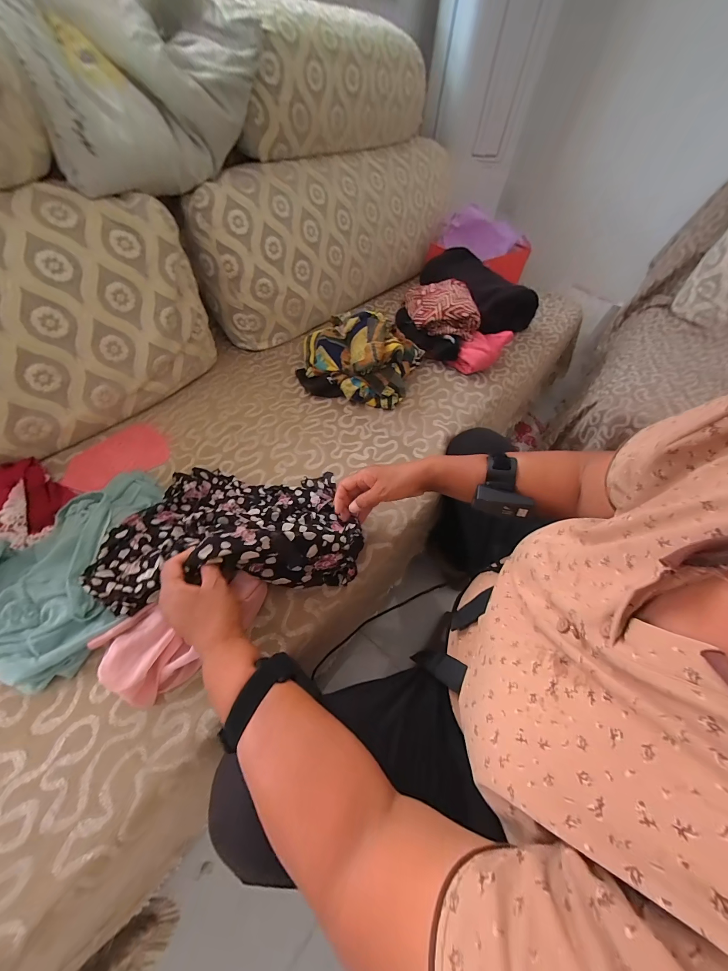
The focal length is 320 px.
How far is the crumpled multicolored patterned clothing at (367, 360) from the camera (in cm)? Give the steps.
Edges: (307, 336), (414, 369)
Actual size ≈ 26.8 cm
Apparent size = sqrt((414 - 307)^2 + (369 - 336)^2) = 112 px
Distance = focal length * actual size / apparent size = 320 * 26.8 / 112 = 76.6 cm
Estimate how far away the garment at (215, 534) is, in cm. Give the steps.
Edges: (81, 575), (363, 536)
Actual size ≈ 42.6 cm
Apparent size = sqrt((363 - 81)^2 + (575 - 536)^2) = 285 px
Distance = focal length * actual size / apparent size = 320 * 42.6 / 285 = 47.8 cm
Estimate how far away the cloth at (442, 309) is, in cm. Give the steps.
Edges: (405, 308), (478, 308)
Actual size ≈ 18.5 cm
Apparent size = 478 - 405 = 73 px
Distance = focal length * actual size / apparent size = 320 * 18.5 / 73 = 81.1 cm
